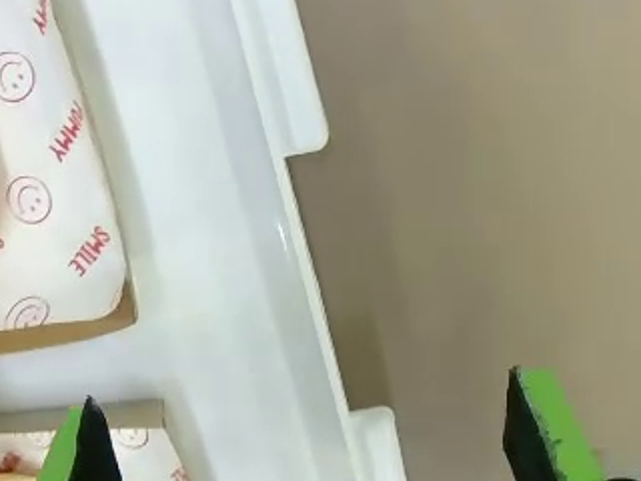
The bare table at 565,61 — depth (centimeters)? Return JSON. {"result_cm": 23.7}
Which lies at a shorter distance from the camera: the spot at pixel 115,83 or the spot at pixel 253,477? Return JSON. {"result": "spot at pixel 115,83"}
From the camera, how far is the spot at pixel 551,261 (centimeters)? Return JSON. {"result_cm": 26.2}
